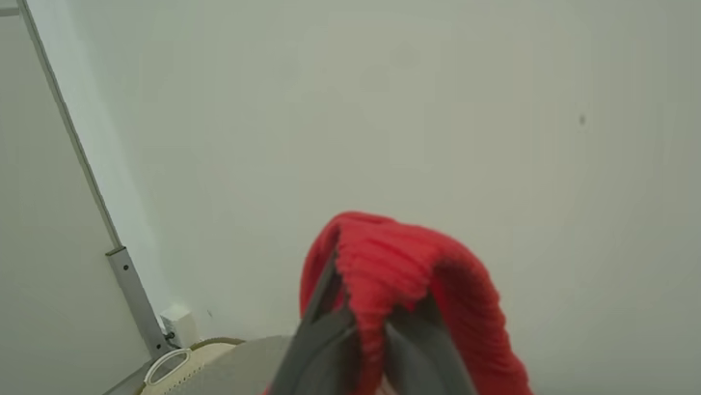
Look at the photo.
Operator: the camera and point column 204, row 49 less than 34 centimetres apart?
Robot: No.
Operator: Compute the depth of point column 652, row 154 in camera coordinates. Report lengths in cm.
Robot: 35.9 centimetres.
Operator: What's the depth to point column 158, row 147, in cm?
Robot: About 76.6 centimetres.
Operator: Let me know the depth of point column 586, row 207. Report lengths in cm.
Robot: Approximately 40.3 centimetres.
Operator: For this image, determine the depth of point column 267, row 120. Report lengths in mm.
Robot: Roughly 607 millimetres.
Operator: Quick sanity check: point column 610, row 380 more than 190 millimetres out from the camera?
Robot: Yes.
